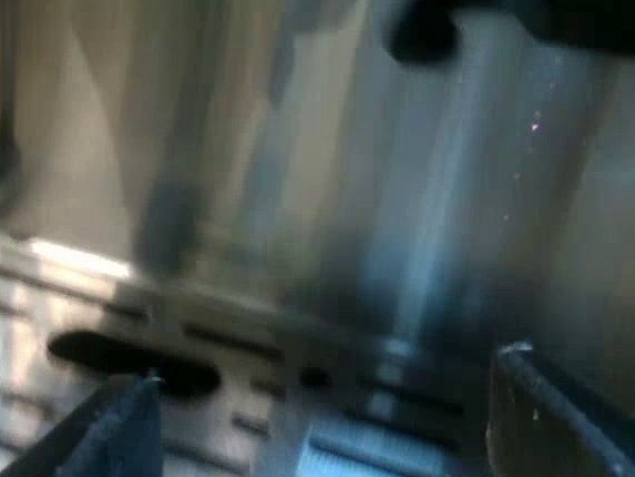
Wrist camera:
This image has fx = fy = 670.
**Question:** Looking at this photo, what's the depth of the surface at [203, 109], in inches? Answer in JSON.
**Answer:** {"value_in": 8.2}

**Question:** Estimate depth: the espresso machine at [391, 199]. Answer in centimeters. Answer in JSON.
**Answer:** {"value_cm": 20.8}

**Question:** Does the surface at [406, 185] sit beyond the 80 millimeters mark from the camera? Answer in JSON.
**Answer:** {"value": true}

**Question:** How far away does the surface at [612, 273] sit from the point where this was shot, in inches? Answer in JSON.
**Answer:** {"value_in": 7.9}

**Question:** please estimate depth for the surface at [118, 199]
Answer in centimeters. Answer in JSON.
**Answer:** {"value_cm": 23.3}

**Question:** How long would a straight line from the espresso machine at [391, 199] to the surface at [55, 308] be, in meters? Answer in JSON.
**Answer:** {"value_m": 0.117}

